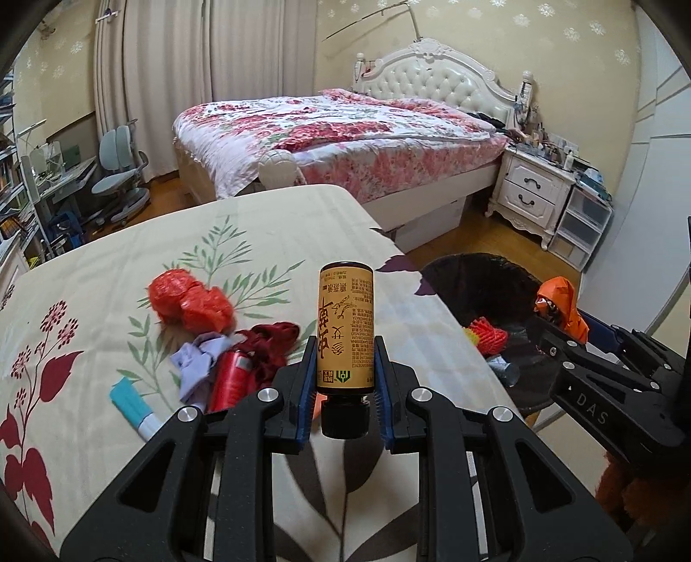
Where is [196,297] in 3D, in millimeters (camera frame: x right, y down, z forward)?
(-107, 13, 169)

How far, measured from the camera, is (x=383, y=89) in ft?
7.255

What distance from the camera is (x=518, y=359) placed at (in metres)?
0.335

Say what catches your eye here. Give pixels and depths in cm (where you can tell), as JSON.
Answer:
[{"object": "bin", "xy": [467, 285], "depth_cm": 40.8}, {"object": "cream floral bedspread", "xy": [259, 225], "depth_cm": 31.1}, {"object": "teal tube", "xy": [130, 402]}, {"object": "red bag", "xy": [188, 302], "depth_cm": 16.3}, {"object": "yellow bottle", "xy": [346, 328], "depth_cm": 9.8}, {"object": "lilac rag", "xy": [194, 363], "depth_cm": 14.8}]

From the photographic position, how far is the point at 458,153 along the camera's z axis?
3.488ft

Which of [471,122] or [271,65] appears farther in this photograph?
[271,65]

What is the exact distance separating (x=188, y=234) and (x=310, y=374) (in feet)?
0.960

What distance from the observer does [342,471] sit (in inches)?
4.89

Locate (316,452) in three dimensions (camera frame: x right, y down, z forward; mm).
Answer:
(-18, 101, 132)

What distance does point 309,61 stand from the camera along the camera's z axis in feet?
7.882

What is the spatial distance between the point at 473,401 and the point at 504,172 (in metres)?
1.827

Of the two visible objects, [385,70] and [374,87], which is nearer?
[385,70]

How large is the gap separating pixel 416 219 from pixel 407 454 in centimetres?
118.9

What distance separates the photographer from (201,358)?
0.495ft

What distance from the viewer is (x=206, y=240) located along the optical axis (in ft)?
0.933

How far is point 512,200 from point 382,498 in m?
1.916

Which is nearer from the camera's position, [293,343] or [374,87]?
[293,343]

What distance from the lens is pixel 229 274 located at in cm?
24.2
